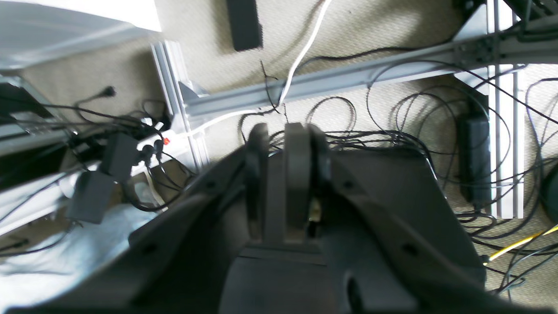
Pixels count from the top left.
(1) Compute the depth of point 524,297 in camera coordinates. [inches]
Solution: 28.7 inches
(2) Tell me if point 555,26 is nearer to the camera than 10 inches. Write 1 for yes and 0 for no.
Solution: 0
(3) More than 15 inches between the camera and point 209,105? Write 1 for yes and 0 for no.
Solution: 1
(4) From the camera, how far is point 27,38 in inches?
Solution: 29.6 inches
